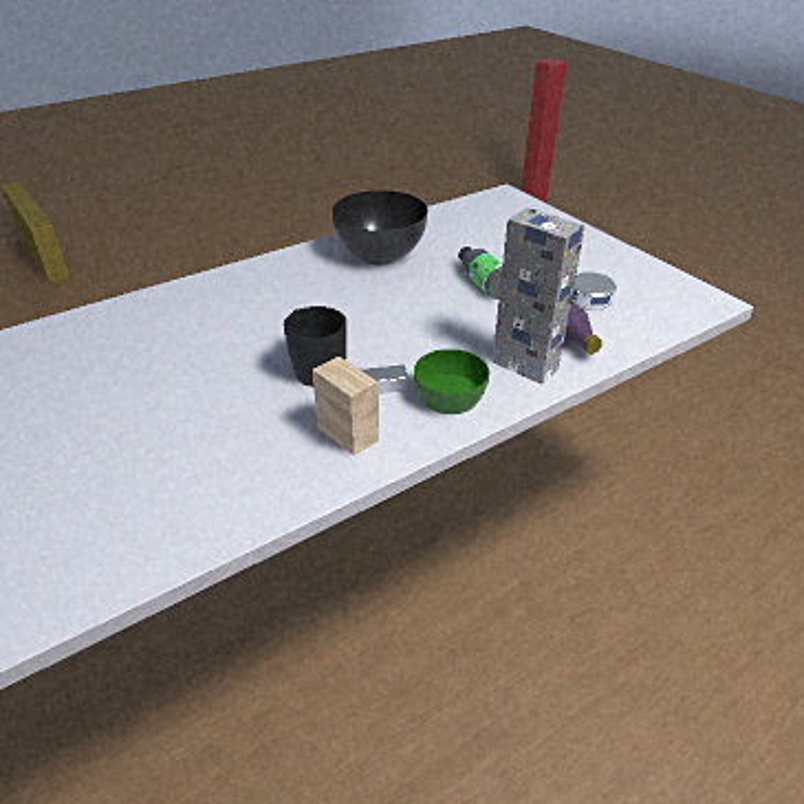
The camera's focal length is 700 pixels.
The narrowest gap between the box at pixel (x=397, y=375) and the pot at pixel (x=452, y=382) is 11 mm.
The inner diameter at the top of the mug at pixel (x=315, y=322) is 86 mm.
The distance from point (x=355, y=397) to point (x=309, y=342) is 162 mm.
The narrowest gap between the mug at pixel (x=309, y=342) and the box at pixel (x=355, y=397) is 65 mm.
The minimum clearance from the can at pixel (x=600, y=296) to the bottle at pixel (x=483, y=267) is 98 mm.
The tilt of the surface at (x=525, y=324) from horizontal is 90°.
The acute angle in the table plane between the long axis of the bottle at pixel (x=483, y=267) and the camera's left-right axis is 64°.
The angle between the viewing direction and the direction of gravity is 51°.
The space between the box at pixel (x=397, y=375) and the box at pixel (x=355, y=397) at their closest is 52 mm.
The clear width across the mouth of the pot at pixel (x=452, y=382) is 110 mm.
